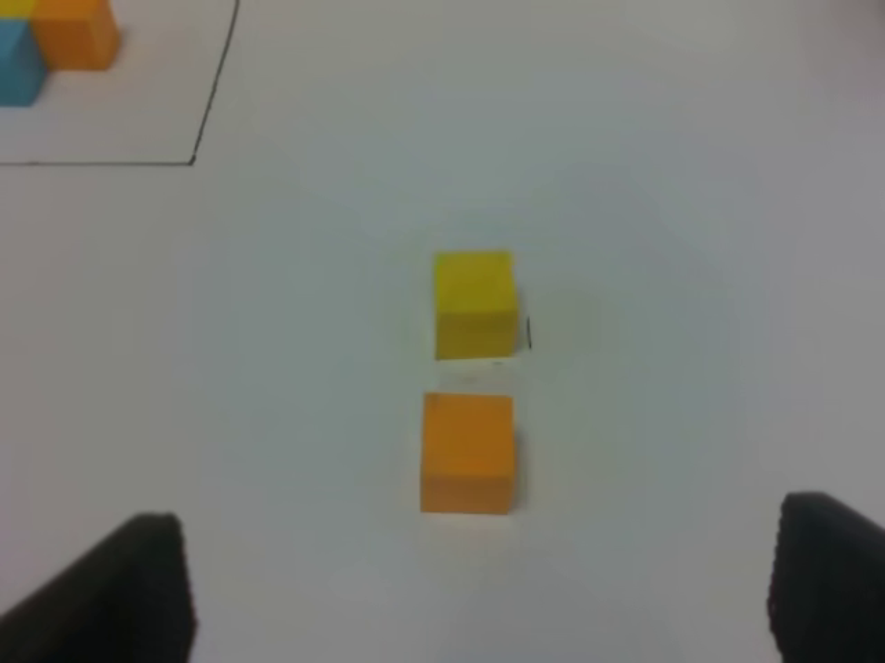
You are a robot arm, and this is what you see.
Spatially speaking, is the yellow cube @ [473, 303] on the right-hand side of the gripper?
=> Yes.
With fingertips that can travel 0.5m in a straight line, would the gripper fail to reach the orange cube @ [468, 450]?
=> No.
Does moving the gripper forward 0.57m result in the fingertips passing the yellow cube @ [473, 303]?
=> Yes.
